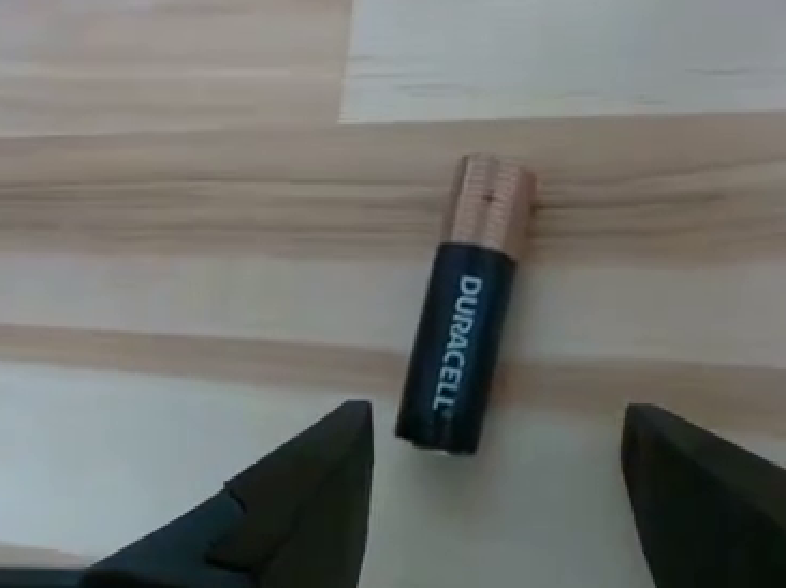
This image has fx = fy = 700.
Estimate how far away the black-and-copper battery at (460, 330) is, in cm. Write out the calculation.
Physical size: about 4.8 cm
Edge pixels: (433, 450), (499, 159)
Apparent size = sqrt((499 - 433)^2 + (450 - 159)^2) = 298 px
Depth = focal length * physical size / apparent size = 700 * 4.8 / 298 = 11.3 cm
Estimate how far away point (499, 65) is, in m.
0.129
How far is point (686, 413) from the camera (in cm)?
10.8
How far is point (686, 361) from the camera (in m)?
0.110
